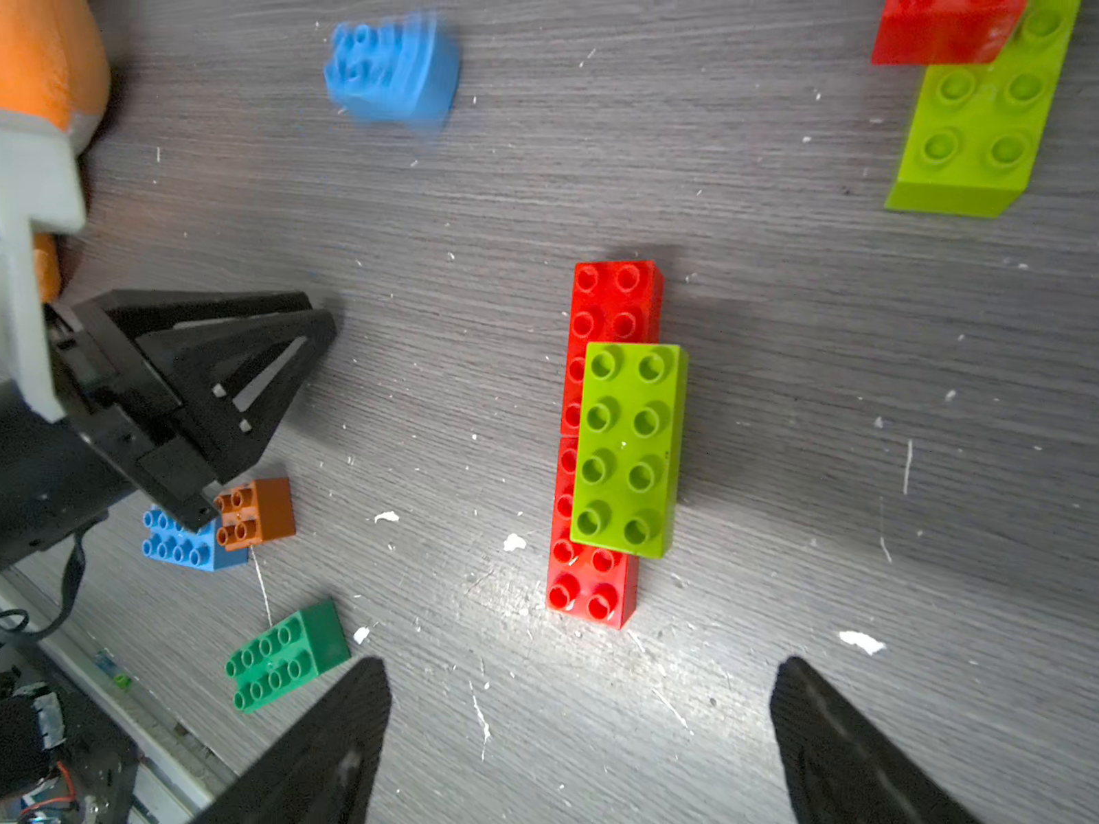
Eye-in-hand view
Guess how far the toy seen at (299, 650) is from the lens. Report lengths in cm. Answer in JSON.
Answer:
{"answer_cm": 23.6}
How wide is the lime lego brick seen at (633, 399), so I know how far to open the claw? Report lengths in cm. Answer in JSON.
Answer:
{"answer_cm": 3.4}
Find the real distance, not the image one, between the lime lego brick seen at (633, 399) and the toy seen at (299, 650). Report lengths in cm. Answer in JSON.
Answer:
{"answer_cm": 21.8}
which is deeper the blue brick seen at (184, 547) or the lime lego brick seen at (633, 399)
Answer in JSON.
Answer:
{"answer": "blue brick"}
